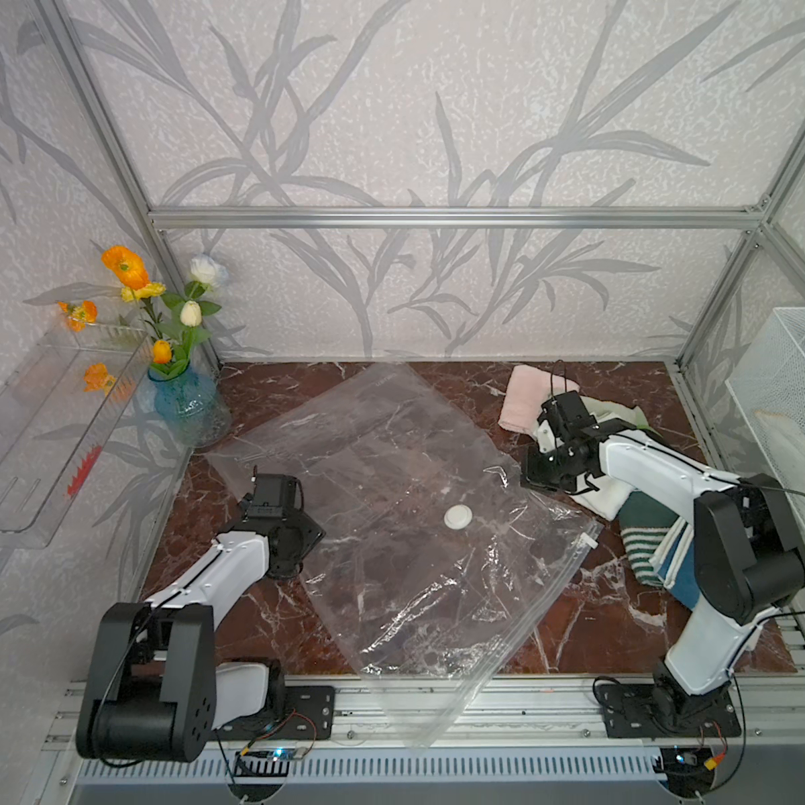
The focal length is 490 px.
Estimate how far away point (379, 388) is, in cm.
117.2
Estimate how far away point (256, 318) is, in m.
1.177
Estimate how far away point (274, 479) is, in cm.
73.1
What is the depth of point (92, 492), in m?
0.840
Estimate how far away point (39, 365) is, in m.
0.721
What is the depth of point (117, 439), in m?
0.910
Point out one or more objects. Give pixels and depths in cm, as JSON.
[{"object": "blue glass vase", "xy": [188, 404], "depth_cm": 98.6}, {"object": "orange white artificial flowers", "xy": [177, 316], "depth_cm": 91.1}]
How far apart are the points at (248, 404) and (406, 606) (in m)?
0.599
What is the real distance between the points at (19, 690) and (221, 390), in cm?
65.6
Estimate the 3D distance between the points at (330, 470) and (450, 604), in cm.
36.7
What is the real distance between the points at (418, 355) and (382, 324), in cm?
13.2
